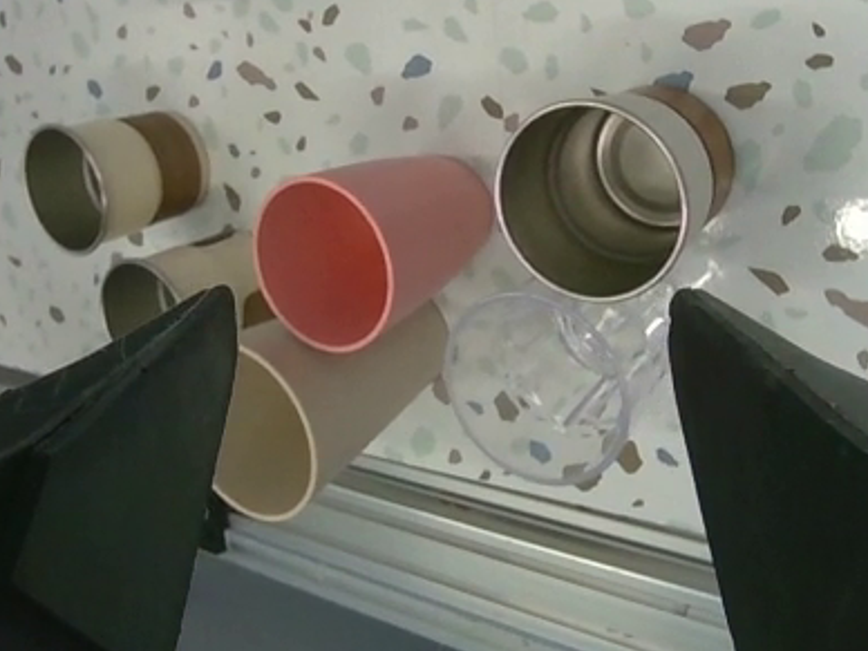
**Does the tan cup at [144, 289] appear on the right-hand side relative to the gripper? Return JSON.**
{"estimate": false}

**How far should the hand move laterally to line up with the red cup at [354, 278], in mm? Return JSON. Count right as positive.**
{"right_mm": -49}

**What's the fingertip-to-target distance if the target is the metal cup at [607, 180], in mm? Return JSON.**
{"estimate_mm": 271}

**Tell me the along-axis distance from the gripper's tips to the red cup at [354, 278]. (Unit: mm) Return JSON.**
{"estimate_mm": 165}

